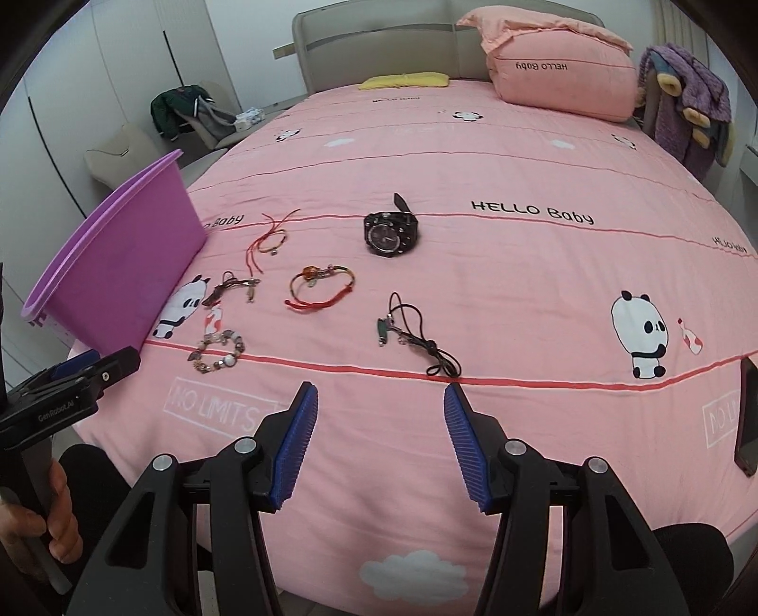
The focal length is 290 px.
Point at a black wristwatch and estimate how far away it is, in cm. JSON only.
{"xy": [391, 234], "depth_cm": 32.6}
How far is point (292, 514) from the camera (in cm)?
18.5
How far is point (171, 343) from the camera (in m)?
0.31
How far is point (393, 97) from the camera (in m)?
0.97
